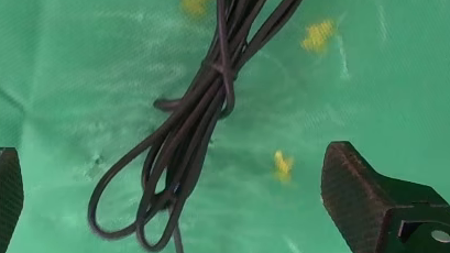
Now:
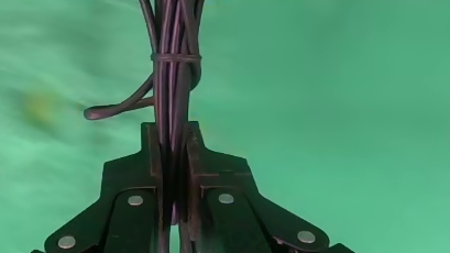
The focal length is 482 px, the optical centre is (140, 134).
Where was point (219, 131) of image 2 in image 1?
hidden
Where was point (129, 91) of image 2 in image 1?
[256, 141]
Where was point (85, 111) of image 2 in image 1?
[210, 155]
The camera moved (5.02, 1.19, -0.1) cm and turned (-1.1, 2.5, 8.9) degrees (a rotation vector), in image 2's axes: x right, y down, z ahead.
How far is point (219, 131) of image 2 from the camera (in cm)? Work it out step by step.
Match in image 1: hidden, so can't triangulate
Depth by eye ≈ 24.0 cm
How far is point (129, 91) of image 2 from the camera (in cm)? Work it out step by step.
Match in image 1: (256, 141)
Lens distortion: small
Corrected for the turn = (256, 141) rotated by (1.1, -2.5, -8.9) degrees = (233, 116)
Shift in x = 233 − 129 = 104 px
Pixels from centre = 233 − 140 = 93 px
Depth = (focal length × move right − pixels from centre × move ahead) / shift = (482 × 5.02 − 93 × (-0.1)) / 104 = (2419.64 − (-9.3)) / 104 = 2428.94 / 104 = 23.4 cm
